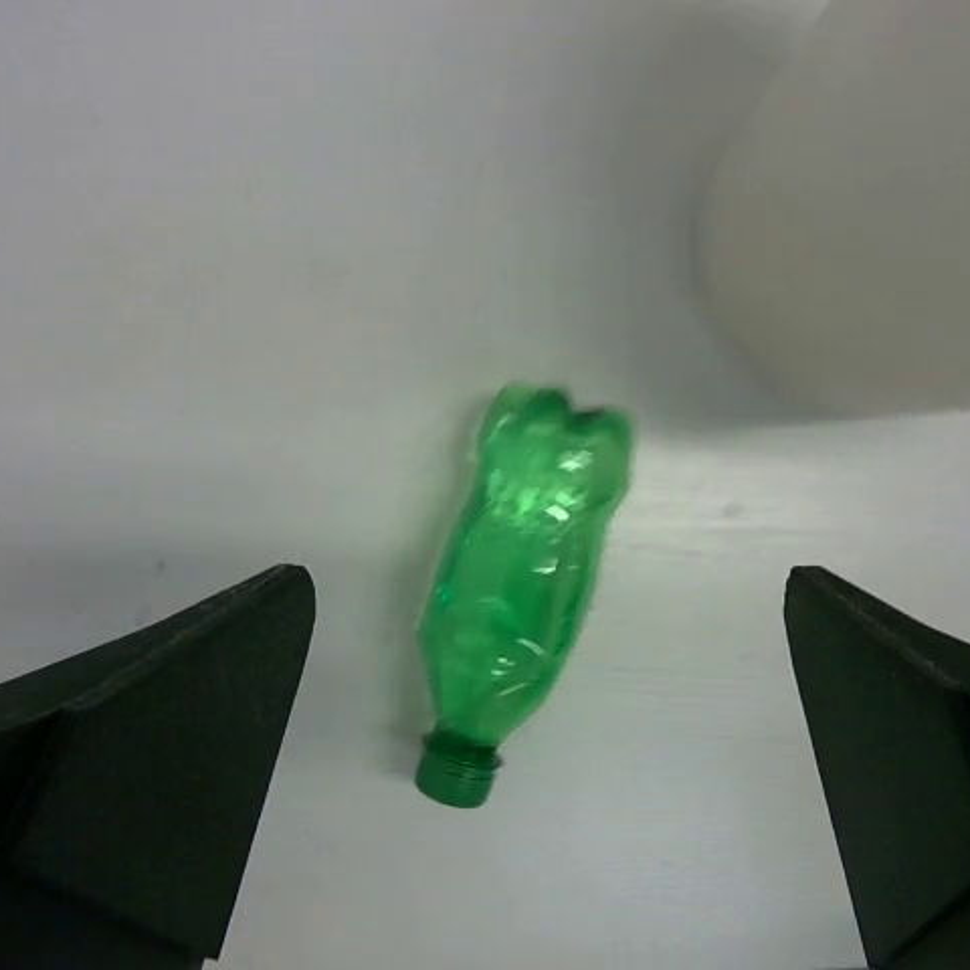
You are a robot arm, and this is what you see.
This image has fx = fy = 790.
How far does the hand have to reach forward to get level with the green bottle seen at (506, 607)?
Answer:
around 7.1 centimeters
